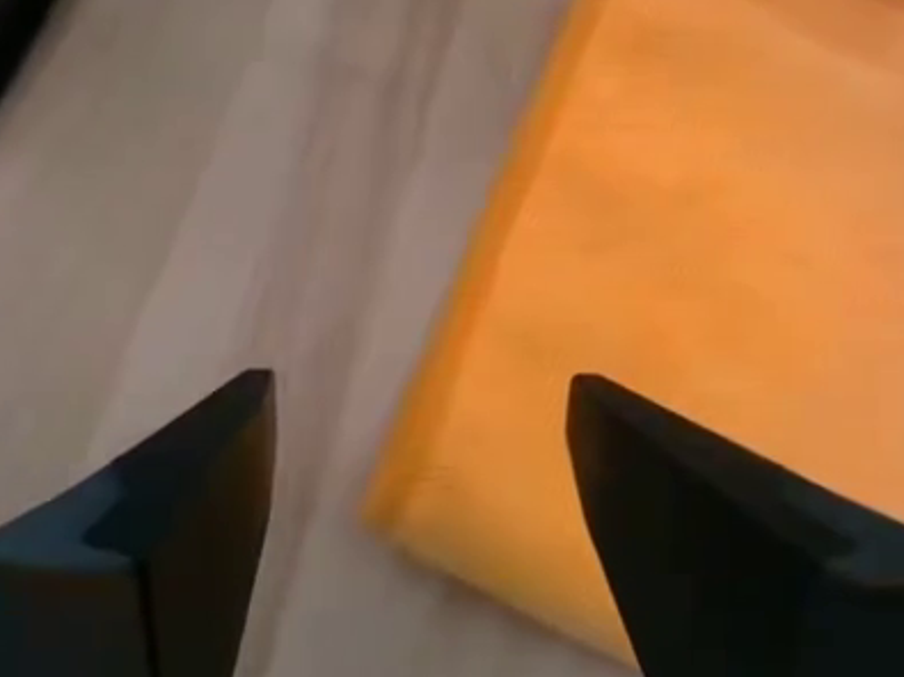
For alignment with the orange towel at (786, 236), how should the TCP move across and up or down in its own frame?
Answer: Move the gripper 96 millimetres to the right and 2 millimetres up.
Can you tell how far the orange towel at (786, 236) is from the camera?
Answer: Roughly 184 millimetres from the viewpoint.
